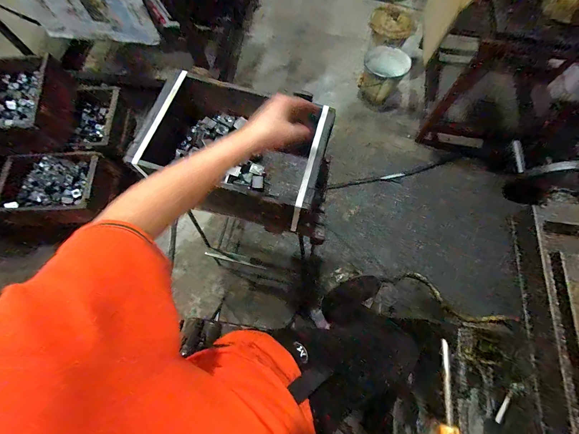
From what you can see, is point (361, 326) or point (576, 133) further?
point (576, 133)

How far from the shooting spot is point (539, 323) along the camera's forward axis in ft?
1.325

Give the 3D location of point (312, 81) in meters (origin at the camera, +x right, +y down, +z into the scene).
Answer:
(0.144, -0.846, 1.615)

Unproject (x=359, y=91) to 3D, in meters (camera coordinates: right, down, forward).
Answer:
(0.428, -0.767, 1.587)

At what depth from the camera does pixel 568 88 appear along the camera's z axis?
1135mm

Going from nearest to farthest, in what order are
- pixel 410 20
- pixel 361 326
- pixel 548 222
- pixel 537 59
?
pixel 548 222
pixel 361 326
pixel 537 59
pixel 410 20

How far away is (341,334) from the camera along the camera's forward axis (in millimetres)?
1009

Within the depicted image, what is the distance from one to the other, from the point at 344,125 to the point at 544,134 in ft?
3.095

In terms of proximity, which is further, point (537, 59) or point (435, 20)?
point (435, 20)

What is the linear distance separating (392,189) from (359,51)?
0.878 meters

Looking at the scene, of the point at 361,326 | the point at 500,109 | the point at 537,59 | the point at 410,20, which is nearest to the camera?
the point at 361,326

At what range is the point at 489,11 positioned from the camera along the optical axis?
43.98 inches

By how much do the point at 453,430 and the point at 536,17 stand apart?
61.37 inches

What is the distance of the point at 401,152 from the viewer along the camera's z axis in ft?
4.652

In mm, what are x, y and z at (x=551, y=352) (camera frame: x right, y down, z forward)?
(385, 199, 381)

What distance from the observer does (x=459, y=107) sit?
1365mm

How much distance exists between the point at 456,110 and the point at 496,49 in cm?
28.2

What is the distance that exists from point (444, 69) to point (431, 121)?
254 mm

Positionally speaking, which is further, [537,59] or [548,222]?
[537,59]

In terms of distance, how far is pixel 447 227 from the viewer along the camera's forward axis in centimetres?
136.4

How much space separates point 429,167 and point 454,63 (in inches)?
20.26

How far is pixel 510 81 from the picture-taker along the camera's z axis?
122.6 centimetres

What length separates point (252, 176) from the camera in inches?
23.79
